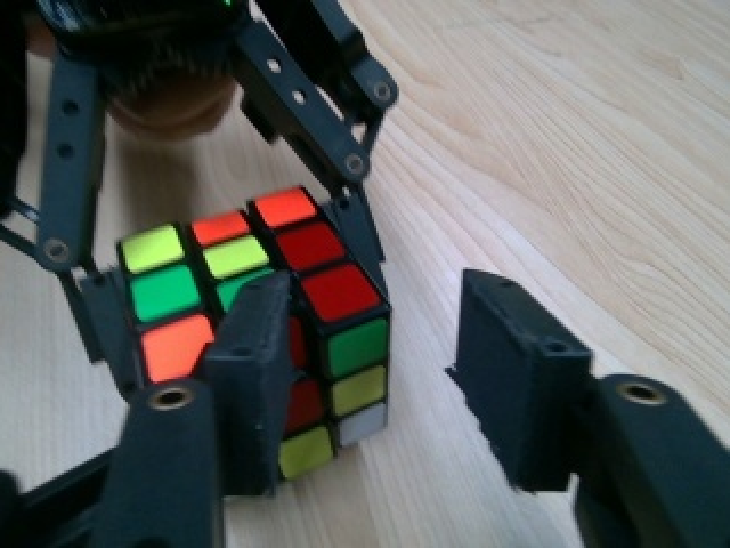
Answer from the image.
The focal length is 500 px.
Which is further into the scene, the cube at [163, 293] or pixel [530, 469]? In this photo, of the cube at [163, 293] and pixel [530, 469], the more distant one is the cube at [163, 293].
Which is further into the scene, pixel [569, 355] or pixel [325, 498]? In this photo, of pixel [569, 355] and pixel [325, 498], the more distant one is pixel [325, 498].
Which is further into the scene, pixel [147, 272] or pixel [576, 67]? In this photo, of pixel [147, 272] and pixel [576, 67], the more distant one is pixel [576, 67].
